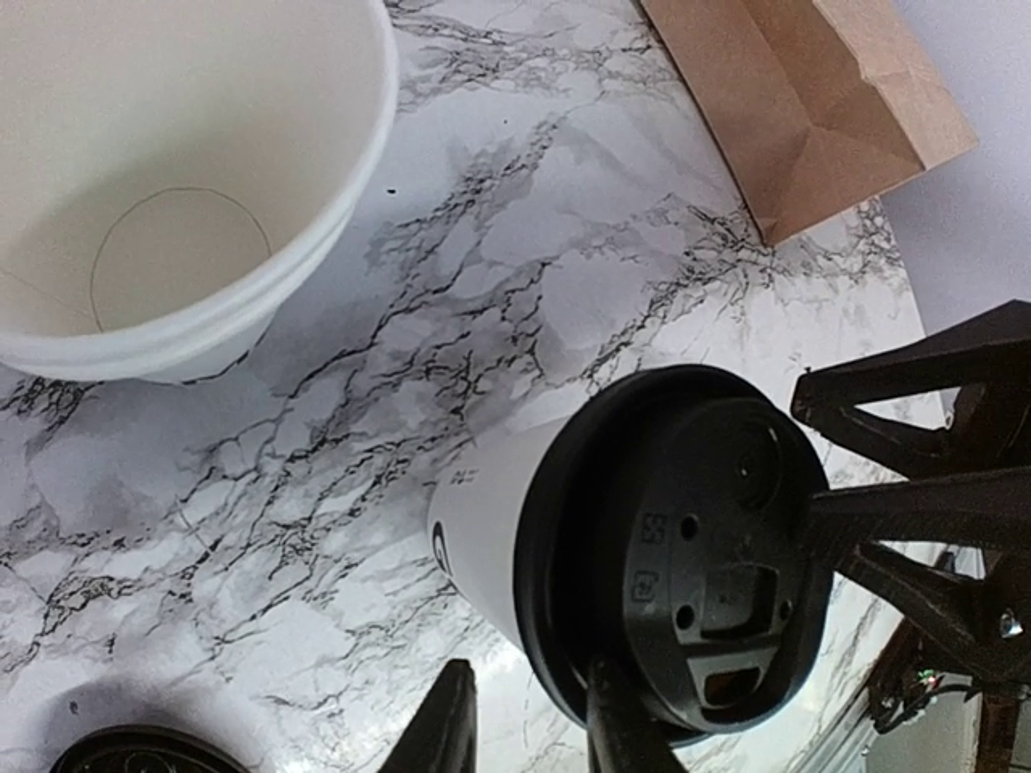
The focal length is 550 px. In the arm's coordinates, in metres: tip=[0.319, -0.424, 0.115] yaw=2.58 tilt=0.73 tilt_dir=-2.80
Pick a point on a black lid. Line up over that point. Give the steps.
Black lid: at (661, 562)
Going straight down, the gripper lands at: (530, 680)
Error right in the image ~ 0.019 m
Error up in the image ~ 0.023 m
Image right, in the arm's axes = (cos(yaw), sin(yaw)) = (cos(2.58), sin(2.58)) = (-0.846, 0.533)
Image up, in the arm's axes = (-sin(yaw), cos(yaw)) = (-0.533, -0.846)
Move = error right * image right + error up * image up = 0.019 * (-0.846, 0.533) + 0.023 * (-0.533, -0.846) = (-0.028, -0.009) m
New position = tip + move = (0.319, -0.424) + (-0.028, -0.009) = (0.291, -0.433) m
Length of the move = sqrt((-0.028)**2 + (-0.009)**2) = 0.029 m
Lined up before the move (within 0.02 m)? 0.029 >= 0.02, so no
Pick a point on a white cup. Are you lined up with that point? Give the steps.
White cup: at (190, 144)
Going straight down, the gripper lands at: (530, 680)
Error right in the image ~ -0.076 m
Error up in the image ~ 0.130 m
Image right, in the arm's axes = (cos(yaw), sin(yaw)) = (cos(2.58), sin(2.58)) = (-0.846, 0.533)
Image up, in the arm's axes = (-sin(yaw), cos(yaw)) = (-0.533, -0.846)
Move = error right * image right + error up * image up = -0.076 * (-0.846, 0.533) + 0.130 * (-0.533, -0.846) = (-0.005, -0.150) m
New position = tip + move = (0.319, -0.424) + (-0.005, -0.150) = (0.314, -0.574) m
Length of the move = sqrt((-0.005)**2 + (-0.150)**2) = 0.150 m
Lined up (within 0.02 m)? 0.150 >= 0.02, so no
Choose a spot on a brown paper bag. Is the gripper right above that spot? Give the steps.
Brown paper bag: at (828, 108)
Going straight down, the gripper lands at: (530, 680)
Error right in the image ~ 0.210 m
Error up in the image ~ 0.229 m
Image right, in the arm's axes = (cos(yaw), sin(yaw)) = (cos(2.58), sin(2.58)) = (-0.846, 0.533)
Image up, in the arm's axes = (-sin(yaw), cos(yaw)) = (-0.533, -0.846)
Move = error right * image right + error up * image up = 0.210 * (-0.846, 0.533) + 0.229 * (-0.533, -0.846) = (-0.300, -0.082) m
New position = tip + move = (0.319, -0.424) + (-0.300, -0.082) = (0.019, -0.506) m
Length of the move = sqrt((-0.300)**2 + (-0.082)**2) = 0.311 m
Lined up (within 0.02 m)? 0.311 >= 0.02, so no
